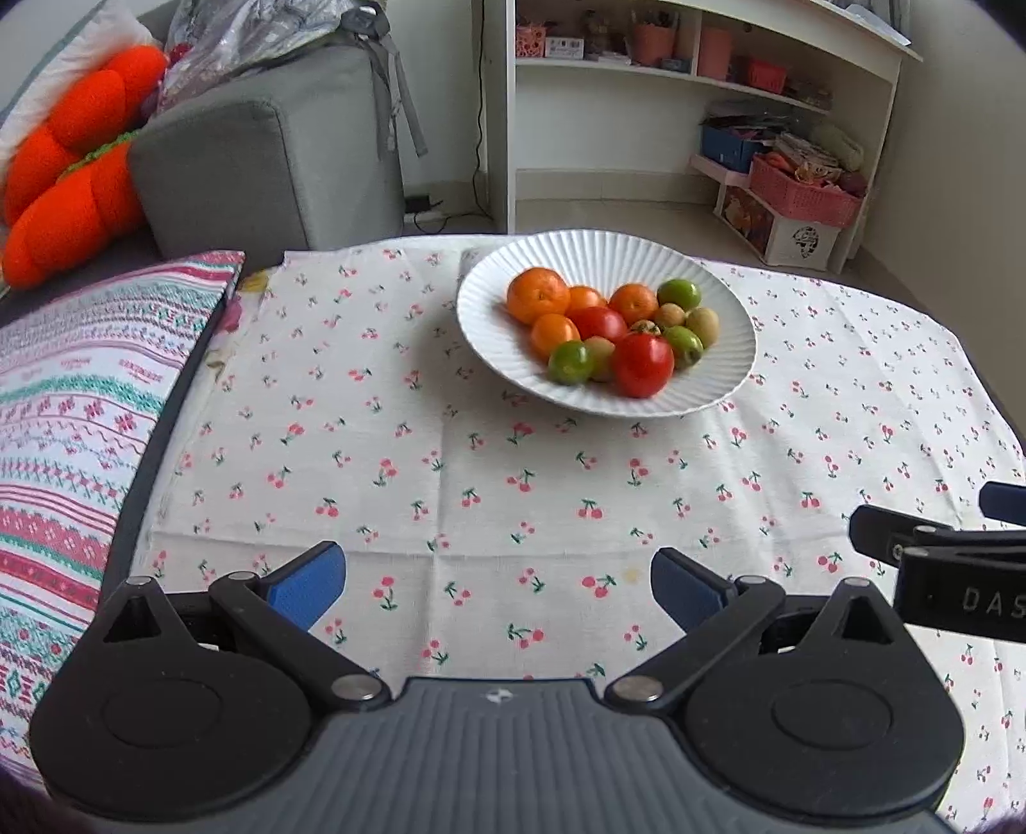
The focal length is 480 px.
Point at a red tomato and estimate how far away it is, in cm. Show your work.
Pixel: (642, 357)
Opposite edges: (642, 333), (642, 398)
Span in the image = 398 − 333 = 65 px
Real span ≈ 3.7 cm
Distance from the camera = focal length × real span / span in the image = 480 × 3.7 / 65 = 27.3 cm
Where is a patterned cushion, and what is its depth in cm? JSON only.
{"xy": [90, 369], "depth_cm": 25.7}
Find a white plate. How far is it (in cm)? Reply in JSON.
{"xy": [603, 262], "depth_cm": 36.8}
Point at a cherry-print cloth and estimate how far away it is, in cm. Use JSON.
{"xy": [500, 525], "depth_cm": 25.7}
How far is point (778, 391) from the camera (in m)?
0.32
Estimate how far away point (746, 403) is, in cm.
31.3
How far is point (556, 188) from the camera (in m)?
1.24
